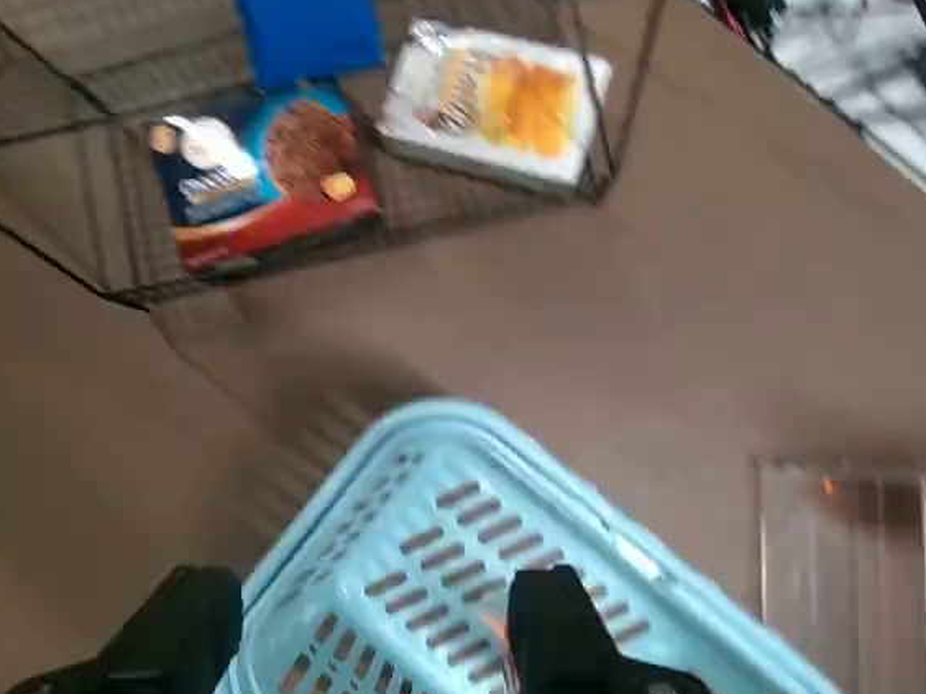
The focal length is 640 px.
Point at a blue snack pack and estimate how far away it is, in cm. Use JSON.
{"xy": [311, 30], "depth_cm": 26.9}
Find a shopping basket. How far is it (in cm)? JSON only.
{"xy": [370, 663], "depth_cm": 47.7}
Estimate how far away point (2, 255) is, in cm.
56.6
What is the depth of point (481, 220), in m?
0.532
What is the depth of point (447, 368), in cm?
53.0
